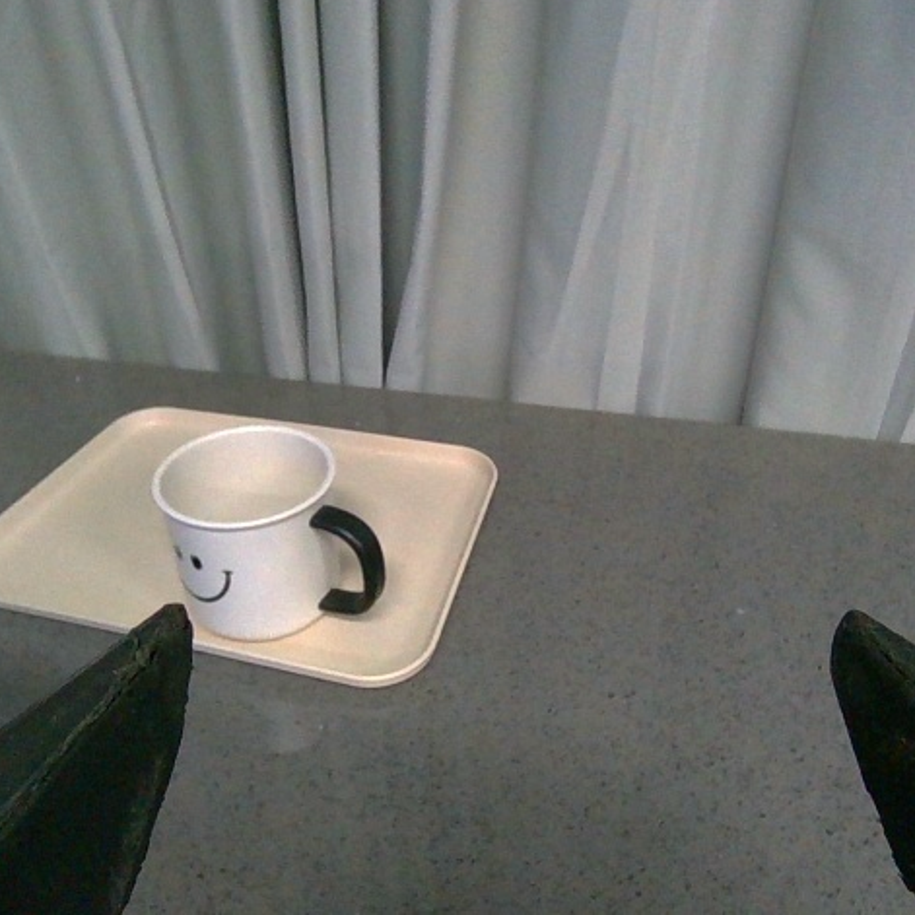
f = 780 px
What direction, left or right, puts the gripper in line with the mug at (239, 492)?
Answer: Left
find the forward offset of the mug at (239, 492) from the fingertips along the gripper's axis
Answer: Around 32.1 cm
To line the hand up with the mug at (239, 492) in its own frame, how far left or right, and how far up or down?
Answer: Left: 13.7 cm, down: 18.4 cm
